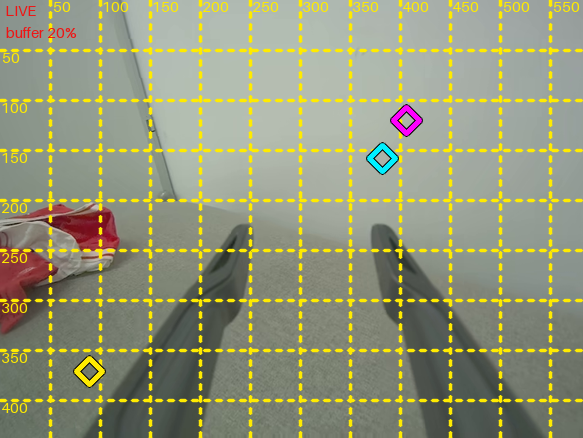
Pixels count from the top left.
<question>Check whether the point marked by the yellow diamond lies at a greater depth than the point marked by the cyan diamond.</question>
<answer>no</answer>
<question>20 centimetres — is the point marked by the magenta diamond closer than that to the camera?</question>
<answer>no</answer>
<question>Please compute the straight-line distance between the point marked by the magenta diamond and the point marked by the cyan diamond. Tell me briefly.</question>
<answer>Somewhere around 7.4 centimetres.</answer>
